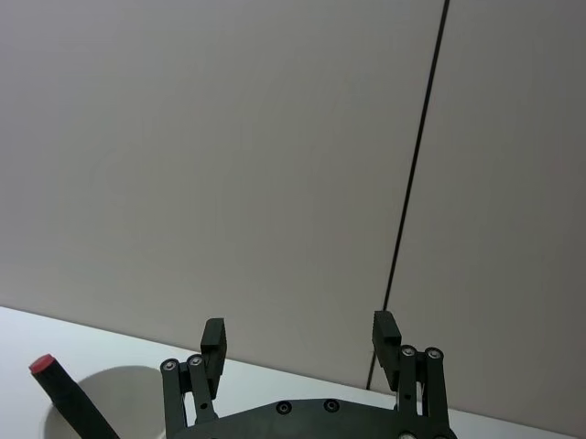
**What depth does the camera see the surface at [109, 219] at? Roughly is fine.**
Estimated at 17 inches.

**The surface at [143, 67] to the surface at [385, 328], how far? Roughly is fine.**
That's roughly 14 inches.

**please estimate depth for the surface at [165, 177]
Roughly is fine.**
Around 16 inches.

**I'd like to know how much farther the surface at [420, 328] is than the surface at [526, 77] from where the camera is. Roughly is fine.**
Roughly 4 inches farther from the camera.

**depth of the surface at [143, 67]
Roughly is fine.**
Roughly 14 inches from the viewpoint.

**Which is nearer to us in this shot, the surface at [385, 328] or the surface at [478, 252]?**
It looks like the surface at [385, 328] is nearer.

